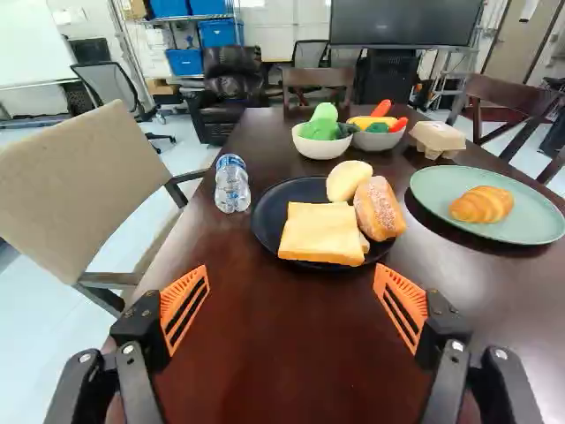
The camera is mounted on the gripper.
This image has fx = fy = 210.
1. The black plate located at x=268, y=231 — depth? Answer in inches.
~13.6 in
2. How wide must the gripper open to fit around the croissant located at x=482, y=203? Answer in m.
~0.069 m
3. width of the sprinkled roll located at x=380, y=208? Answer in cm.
~6.2 cm
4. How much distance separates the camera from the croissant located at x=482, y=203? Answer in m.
~0.352 m
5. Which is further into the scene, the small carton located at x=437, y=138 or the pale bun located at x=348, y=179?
the small carton
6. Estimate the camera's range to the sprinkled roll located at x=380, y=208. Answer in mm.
~306 mm
